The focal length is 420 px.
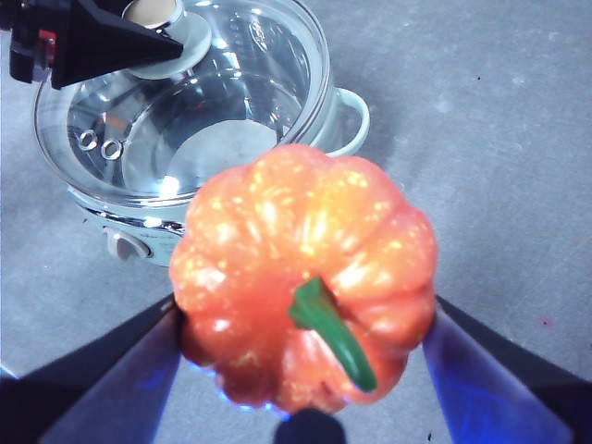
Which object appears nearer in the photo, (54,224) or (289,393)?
(289,393)

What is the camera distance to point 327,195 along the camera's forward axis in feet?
0.324

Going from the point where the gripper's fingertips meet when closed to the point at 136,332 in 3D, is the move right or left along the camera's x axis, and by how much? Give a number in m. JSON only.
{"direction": "left", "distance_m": 0.034}

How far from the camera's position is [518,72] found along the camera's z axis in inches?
18.60

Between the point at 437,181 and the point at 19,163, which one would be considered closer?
the point at 437,181

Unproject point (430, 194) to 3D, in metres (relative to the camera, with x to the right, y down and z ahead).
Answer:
(0.127, -0.026, 0.416)

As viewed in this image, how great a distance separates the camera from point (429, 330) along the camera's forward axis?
106 millimetres

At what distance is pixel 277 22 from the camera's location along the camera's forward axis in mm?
373

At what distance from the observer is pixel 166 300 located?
0.345 feet

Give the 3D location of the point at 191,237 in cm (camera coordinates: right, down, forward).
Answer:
(-2.7, 0.4, 10.2)

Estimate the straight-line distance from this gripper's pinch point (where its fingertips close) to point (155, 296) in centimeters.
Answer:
30.7

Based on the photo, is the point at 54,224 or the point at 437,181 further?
the point at 54,224

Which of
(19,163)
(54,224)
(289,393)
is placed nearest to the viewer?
(289,393)

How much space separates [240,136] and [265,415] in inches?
15.47

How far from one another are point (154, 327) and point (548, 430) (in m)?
0.072

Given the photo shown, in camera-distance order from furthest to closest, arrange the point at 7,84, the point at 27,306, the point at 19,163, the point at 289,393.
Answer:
the point at 7,84
the point at 19,163
the point at 27,306
the point at 289,393

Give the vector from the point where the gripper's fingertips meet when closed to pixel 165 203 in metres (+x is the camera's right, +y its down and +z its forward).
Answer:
(-0.094, -0.037, 0.150)

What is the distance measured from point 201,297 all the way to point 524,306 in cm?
33.8

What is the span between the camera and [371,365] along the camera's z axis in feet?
0.281

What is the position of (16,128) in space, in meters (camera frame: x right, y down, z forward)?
(-0.365, -0.118, 0.532)

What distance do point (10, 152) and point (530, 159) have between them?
595 millimetres

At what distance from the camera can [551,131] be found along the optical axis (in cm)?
43.1

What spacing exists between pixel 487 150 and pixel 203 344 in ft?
1.334

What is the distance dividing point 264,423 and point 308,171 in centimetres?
5.7

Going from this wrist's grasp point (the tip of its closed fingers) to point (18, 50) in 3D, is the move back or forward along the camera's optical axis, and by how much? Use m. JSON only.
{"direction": "forward", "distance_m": 0.113}

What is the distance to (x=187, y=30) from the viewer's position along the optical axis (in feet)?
0.988

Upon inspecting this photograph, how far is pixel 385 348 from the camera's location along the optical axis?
0.095m
